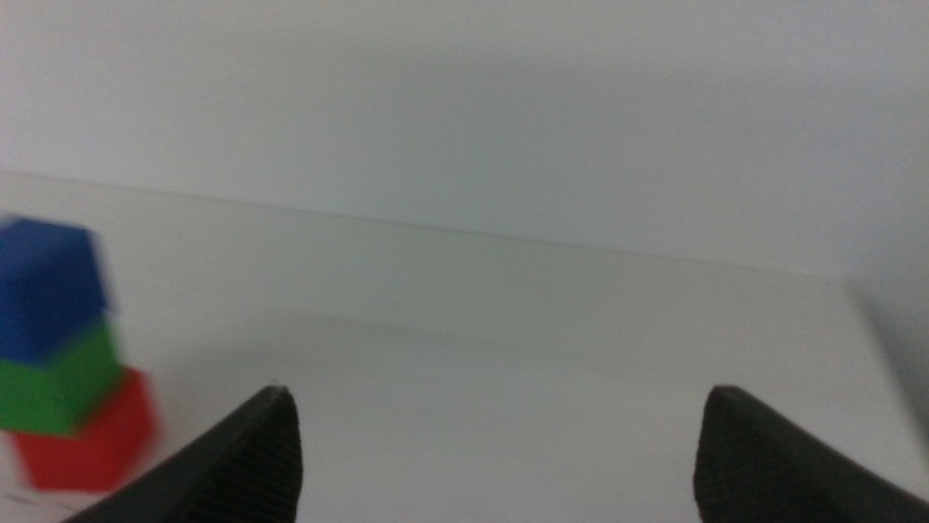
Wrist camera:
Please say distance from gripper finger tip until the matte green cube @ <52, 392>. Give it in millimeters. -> The gap is 300 mm.
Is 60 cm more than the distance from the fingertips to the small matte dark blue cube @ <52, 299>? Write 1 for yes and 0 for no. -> 1
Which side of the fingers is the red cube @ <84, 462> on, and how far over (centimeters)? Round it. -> Approximately 21 cm left.
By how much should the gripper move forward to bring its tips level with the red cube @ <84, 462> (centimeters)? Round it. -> The red cube @ <84, 462> is 20 cm ahead.
